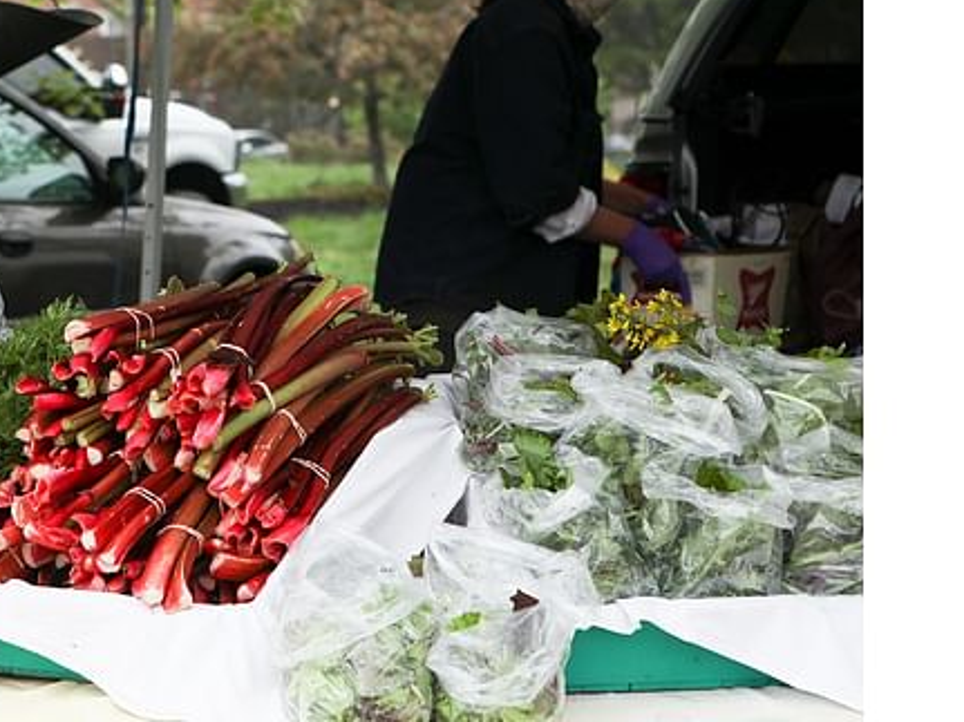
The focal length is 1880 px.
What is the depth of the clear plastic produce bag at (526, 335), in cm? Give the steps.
Edge pixels: (453, 347), (591, 329)
Actual span ≈ 25.7 cm
Apparent span = √((591 − 453)² + (347 − 329)²) = 139 px
Depth = focal length × actual span / apparent span = 1880 × 25.7 / 139 = 347.6 cm
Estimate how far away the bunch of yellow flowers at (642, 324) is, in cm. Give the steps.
Edge pixels: (569, 315), (700, 325)
Actual span ≈ 24.4 cm
Apparent span = √((700 − 569)² + (325 − 315)²) = 131 px
Depth = focal length × actual span / apparent span = 1880 × 24.4 / 131 = 350.2 cm
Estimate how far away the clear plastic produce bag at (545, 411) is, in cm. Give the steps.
Edge pixels: (451, 391), (619, 370)
Actual span ≈ 28.6 cm
Apparent span = √((619 − 451)² + (391 − 370)²) = 169 px
Depth = focal length × actual span / apparent span = 1880 × 28.6 / 169 = 318.2 cm
